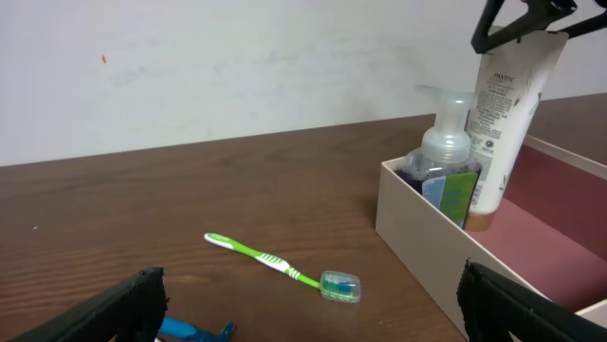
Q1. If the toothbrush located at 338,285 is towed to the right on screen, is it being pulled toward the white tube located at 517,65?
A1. yes

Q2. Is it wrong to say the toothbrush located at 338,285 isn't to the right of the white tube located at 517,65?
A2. no

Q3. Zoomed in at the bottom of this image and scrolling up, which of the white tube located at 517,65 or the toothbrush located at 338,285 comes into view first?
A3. the toothbrush

